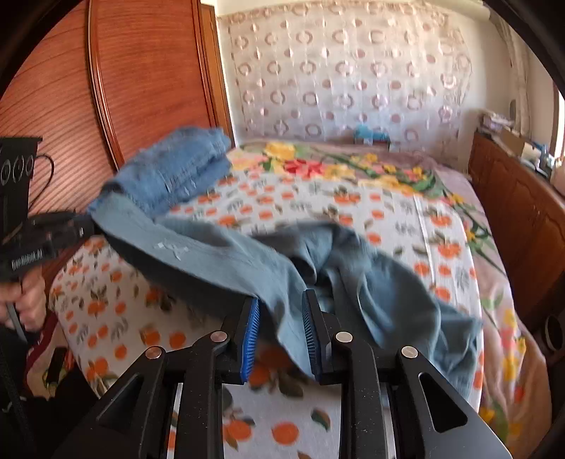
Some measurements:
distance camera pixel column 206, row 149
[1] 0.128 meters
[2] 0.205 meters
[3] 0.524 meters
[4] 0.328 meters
[4]
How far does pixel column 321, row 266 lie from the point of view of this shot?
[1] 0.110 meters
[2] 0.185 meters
[2]
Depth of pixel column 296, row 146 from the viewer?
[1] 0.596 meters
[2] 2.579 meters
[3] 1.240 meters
[3]
